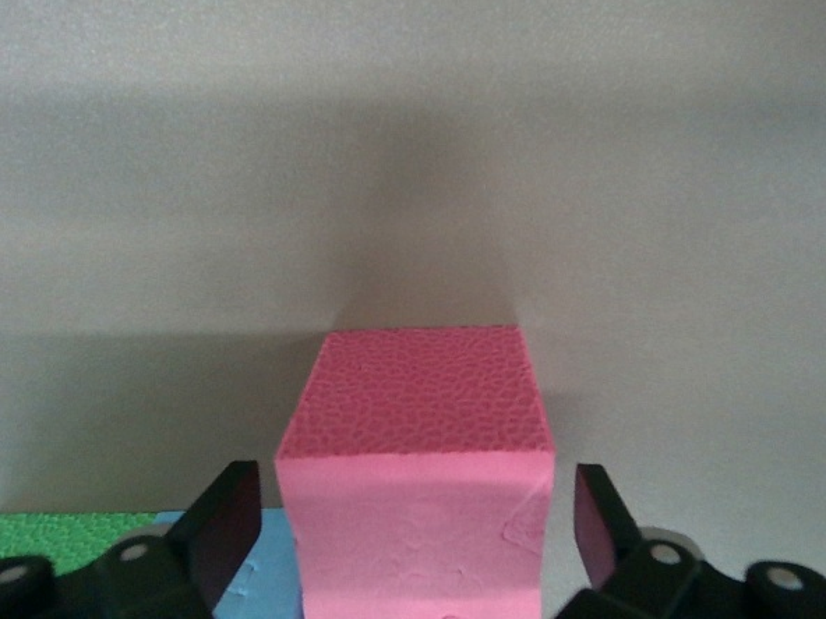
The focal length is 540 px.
Please give the horizontal and the vertical move that line up the jaws with the light blue block seen at column 272, row 586. Use centimetres. Count right and up as positive.
Answer:
(-4.5, -2.9)
For a straight-on approach to the pink block seen at column 417, row 487, what lateral and vertical repositioning does the gripper need first, in centimetres? Use signs: + is right and up.
Answer:
(0.4, 2.6)
Tell the distance of the fingers tips to the green block seen at column 70, row 533. Use centimetres.
Answer:
12.5
